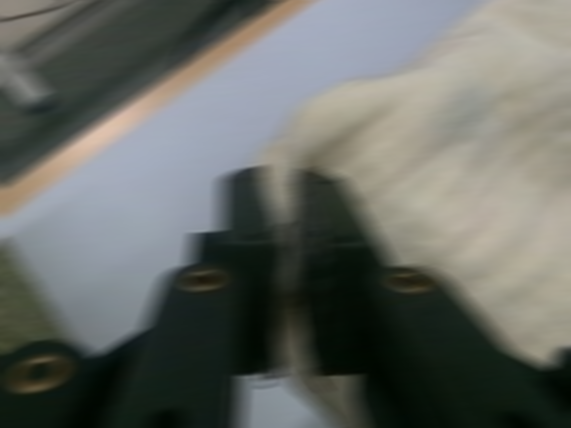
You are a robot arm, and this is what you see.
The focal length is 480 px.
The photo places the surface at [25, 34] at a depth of 59.2 inches.
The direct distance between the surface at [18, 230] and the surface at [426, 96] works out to 10.9 inches.
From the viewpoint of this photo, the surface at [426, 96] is 6.1 inches away.
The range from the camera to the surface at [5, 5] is 62.9 inches.
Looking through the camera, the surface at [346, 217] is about 3.7 inches away.
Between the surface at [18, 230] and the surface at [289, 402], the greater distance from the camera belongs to the surface at [18, 230].
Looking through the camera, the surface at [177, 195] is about 12.6 inches away.
